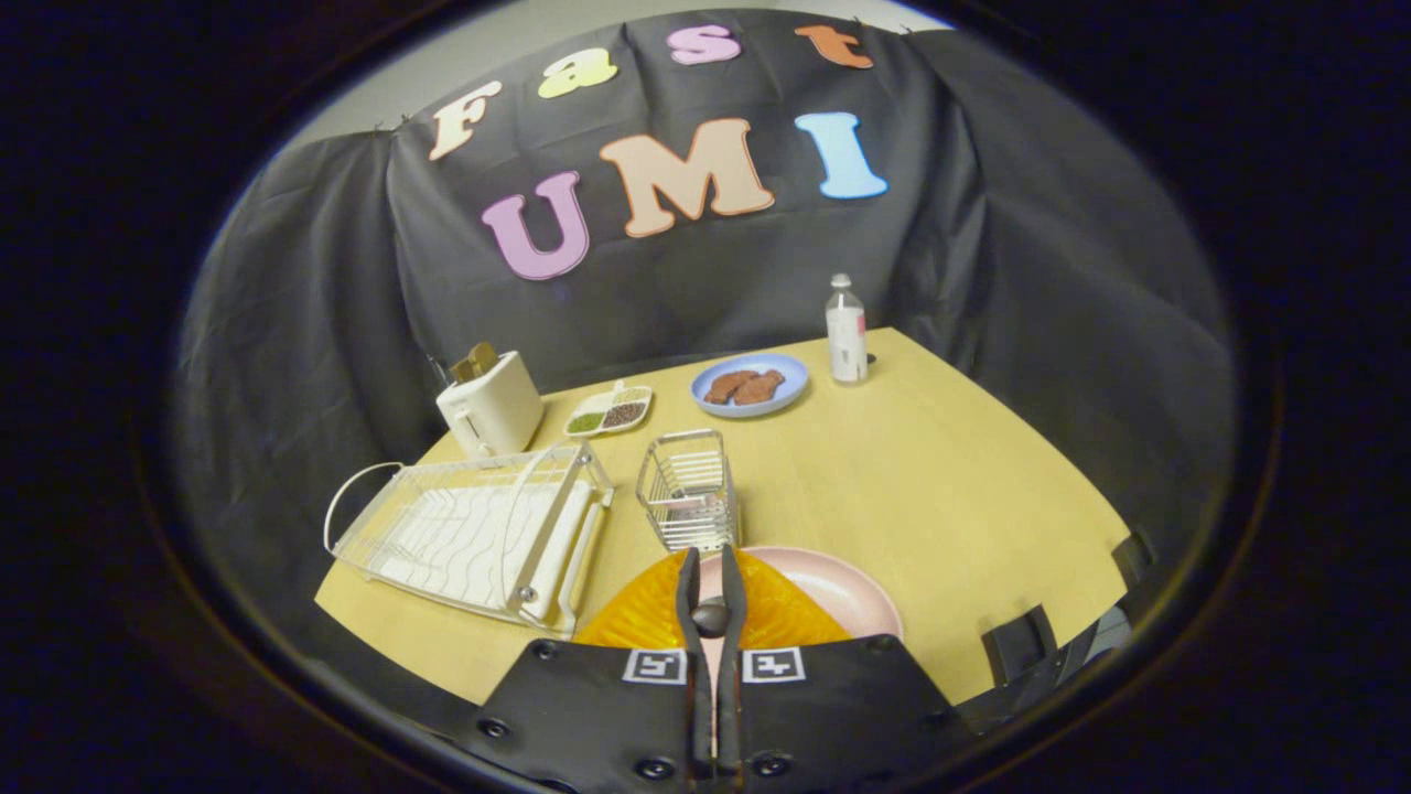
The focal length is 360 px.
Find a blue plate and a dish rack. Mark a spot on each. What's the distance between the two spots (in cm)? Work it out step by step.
Blue plate: at (762, 362), depth ~ 67.8 cm
Dish rack: at (472, 527), depth ~ 40.3 cm
Gap across the image ~ 52.4 cm
Depth gap = 67.8 - 40.3 = 27.5 cm
Straight-line distance = sqrt(gap across the image**2 + depth gap**2) = sqrt(52.4**2 + 27.5**2) = 59.2 cm
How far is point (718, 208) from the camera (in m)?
0.71
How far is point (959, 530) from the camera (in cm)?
28.4
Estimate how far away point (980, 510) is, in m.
0.29
